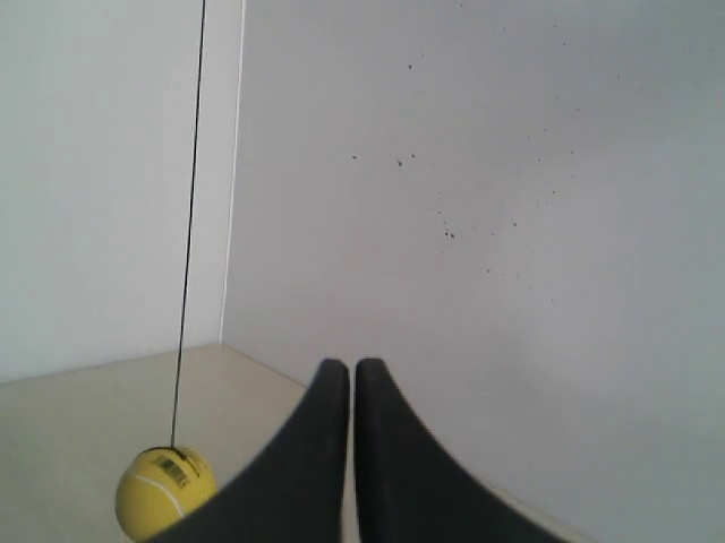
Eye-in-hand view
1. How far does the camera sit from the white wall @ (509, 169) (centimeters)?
roughly 69.7 cm
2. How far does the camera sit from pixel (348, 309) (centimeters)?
roughly 89.6 cm
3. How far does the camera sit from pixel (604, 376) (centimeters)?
roughly 63.6 cm
